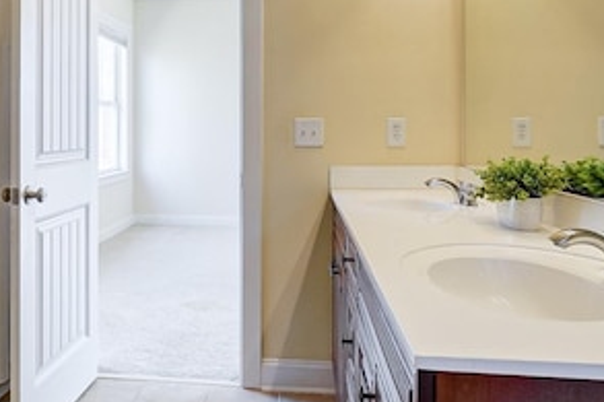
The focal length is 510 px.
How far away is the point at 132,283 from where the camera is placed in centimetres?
370

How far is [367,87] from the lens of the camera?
218cm

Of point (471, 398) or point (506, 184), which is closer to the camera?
point (471, 398)

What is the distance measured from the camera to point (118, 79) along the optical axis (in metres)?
5.19

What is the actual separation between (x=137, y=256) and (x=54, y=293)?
8.41 ft

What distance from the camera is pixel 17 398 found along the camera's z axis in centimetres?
171

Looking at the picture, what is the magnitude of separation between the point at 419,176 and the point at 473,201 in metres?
0.35

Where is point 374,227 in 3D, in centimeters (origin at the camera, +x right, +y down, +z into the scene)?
(19, 6, 148)

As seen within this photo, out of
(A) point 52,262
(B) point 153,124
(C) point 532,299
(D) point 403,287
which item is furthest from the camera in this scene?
(B) point 153,124

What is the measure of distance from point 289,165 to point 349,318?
2.71ft

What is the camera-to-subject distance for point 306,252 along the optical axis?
7.51 feet

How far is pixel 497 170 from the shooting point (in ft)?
5.12

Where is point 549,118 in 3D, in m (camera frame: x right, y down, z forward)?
(0.77, -0.28, 1.69)

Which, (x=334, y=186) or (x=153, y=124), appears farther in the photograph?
(x=153, y=124)

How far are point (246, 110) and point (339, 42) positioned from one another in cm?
50

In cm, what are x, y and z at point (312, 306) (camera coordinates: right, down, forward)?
(2, 43, 233)

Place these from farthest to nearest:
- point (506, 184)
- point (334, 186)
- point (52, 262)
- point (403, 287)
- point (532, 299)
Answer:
1. point (334, 186)
2. point (52, 262)
3. point (506, 184)
4. point (532, 299)
5. point (403, 287)

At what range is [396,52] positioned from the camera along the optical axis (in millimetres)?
2162

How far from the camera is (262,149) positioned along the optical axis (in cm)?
219

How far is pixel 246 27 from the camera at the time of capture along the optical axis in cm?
211

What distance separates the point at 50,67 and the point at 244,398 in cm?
155

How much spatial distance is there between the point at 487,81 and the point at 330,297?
1.10m

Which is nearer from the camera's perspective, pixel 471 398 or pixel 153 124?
pixel 471 398
